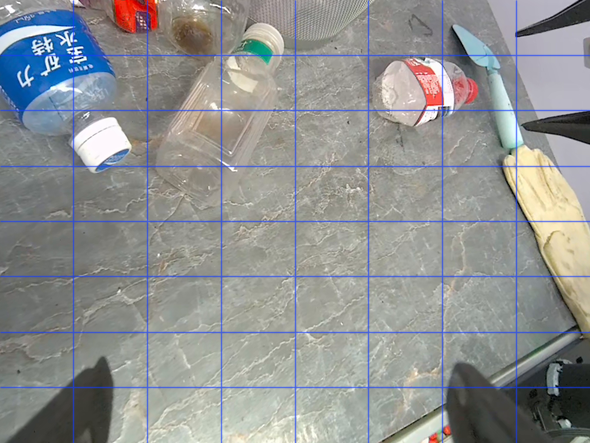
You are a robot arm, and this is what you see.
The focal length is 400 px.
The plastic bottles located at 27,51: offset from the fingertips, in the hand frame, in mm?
138 to the left, 40 up, 174 forward
